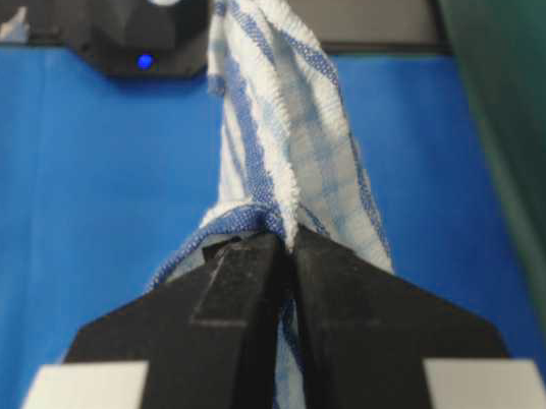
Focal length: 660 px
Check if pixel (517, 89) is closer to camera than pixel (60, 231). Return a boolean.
False
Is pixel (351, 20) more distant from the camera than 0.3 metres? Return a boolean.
True
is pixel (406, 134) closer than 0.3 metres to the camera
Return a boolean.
False
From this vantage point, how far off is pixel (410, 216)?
Around 0.574 metres.
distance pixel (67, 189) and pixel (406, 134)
Around 0.310 metres.
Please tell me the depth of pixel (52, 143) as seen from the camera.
Around 0.555 metres.
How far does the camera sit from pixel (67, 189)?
Around 0.533 metres.
